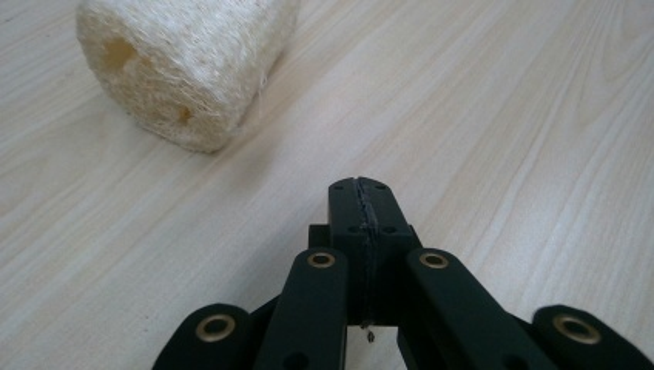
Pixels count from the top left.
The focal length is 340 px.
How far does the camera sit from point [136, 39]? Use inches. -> 3.9 inches.
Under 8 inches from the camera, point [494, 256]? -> Yes.
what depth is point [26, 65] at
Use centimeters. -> 16.7 centimeters.
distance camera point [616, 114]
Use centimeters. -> 17.1 centimeters.
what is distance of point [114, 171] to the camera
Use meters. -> 0.143 meters.
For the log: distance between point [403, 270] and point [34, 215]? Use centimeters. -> 14.7 centimeters.
